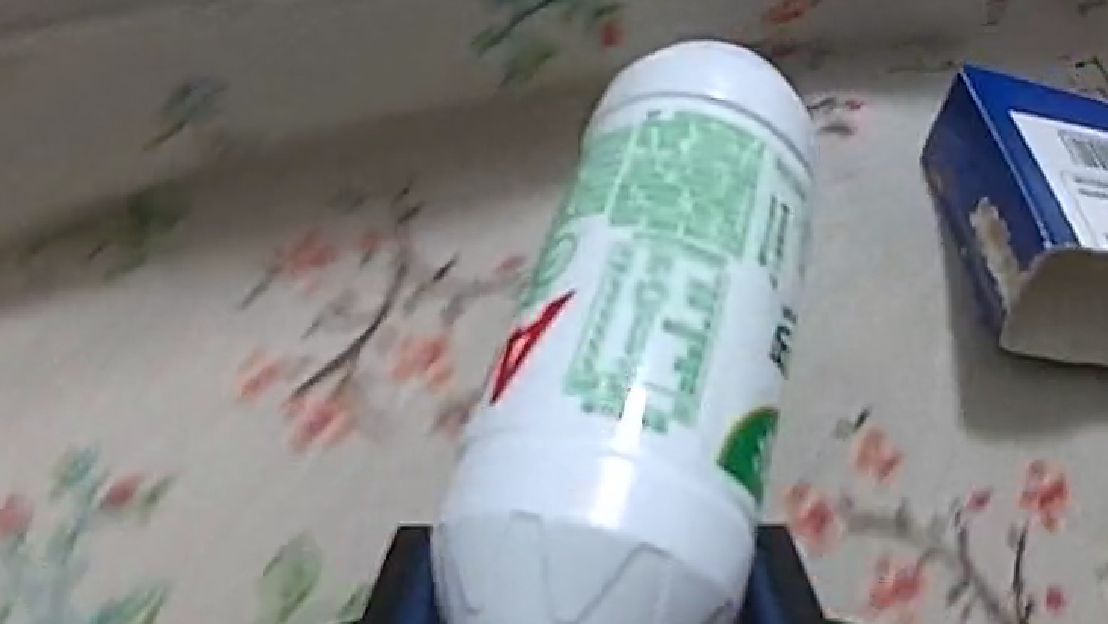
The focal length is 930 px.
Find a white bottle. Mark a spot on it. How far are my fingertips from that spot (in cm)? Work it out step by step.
Where the fingertips would meet: at (586, 566), depth ≈ 13.1 cm
White bottle: at (597, 521), depth ≈ 9.6 cm
Forward = object depth - fingertip depth = 9.6 - 13.1 = -3.5 cm
Right of the fingertips ≈ 0.1 cm
Down from the fingertips ≈ -1.4 cm
Total distance = √(forward² + right² + down²) = √((-3.5)² + 0.1² + (-1.4)²) = 3.8 cm
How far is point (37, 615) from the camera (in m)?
0.117
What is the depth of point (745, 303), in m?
0.119
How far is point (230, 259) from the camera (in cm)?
15.6
